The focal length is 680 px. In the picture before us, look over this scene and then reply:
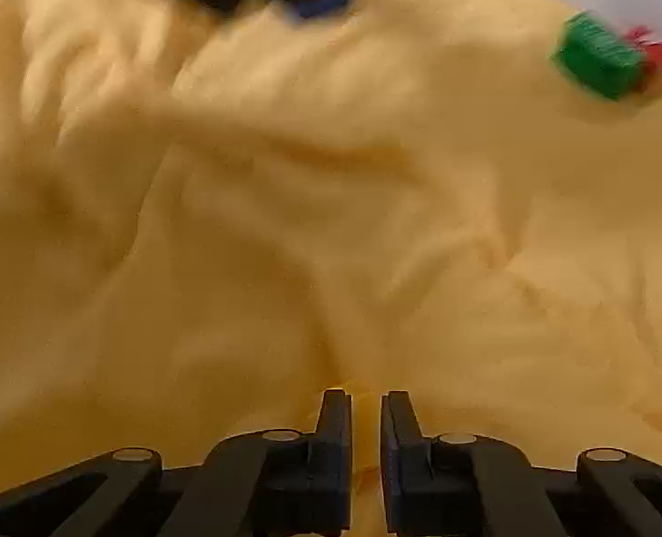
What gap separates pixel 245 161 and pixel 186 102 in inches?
1.59

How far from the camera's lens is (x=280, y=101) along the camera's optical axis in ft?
0.861

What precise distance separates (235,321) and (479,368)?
2.99 inches

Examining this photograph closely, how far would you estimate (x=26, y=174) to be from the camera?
0.234 meters

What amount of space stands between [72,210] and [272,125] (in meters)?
0.081

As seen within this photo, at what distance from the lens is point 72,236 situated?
22.2cm

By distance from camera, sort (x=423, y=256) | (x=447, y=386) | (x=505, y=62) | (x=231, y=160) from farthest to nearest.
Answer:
(x=505, y=62) → (x=231, y=160) → (x=423, y=256) → (x=447, y=386)

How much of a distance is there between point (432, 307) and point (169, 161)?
10.8cm

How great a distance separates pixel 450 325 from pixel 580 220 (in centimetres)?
6.8

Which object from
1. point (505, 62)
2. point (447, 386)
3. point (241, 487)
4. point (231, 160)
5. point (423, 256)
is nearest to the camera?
point (241, 487)

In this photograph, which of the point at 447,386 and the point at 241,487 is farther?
the point at 447,386

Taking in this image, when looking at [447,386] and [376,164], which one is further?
[376,164]

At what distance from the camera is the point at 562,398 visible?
0.195 metres

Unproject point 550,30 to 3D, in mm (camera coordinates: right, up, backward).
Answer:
(102, 111, -291)

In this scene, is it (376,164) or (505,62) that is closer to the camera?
(376,164)

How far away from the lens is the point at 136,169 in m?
0.239

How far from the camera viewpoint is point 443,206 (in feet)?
0.756

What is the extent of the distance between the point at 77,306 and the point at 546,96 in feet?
0.658

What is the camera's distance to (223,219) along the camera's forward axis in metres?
0.228

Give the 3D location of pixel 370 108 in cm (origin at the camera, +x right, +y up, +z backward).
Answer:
(1.5, 6.3, -26.0)

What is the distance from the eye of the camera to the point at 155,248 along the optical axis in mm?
219

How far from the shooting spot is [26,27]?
28.0 cm

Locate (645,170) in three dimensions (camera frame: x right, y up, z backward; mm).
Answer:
(125, 39, -248)
